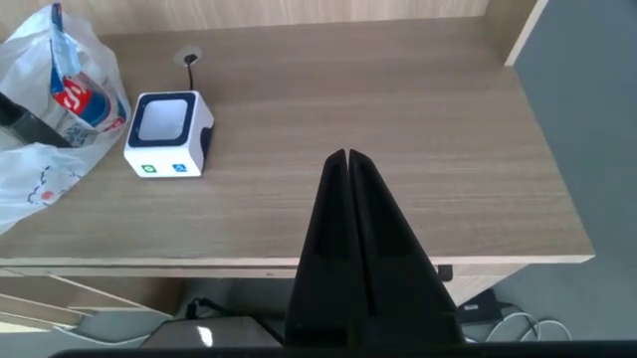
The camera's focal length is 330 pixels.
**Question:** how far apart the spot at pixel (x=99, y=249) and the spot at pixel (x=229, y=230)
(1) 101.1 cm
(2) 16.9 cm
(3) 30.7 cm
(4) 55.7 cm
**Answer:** 2

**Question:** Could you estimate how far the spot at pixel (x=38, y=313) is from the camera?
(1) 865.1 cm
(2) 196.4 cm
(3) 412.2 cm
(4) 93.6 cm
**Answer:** 4

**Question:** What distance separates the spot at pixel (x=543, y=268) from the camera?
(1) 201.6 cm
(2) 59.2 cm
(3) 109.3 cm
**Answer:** 3

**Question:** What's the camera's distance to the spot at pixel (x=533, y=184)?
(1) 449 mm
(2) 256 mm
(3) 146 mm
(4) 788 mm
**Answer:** 1

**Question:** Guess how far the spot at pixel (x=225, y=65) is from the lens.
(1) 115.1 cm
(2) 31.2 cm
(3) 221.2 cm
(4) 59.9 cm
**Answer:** 4

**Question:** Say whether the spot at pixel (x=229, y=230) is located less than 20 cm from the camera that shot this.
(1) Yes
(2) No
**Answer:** 2

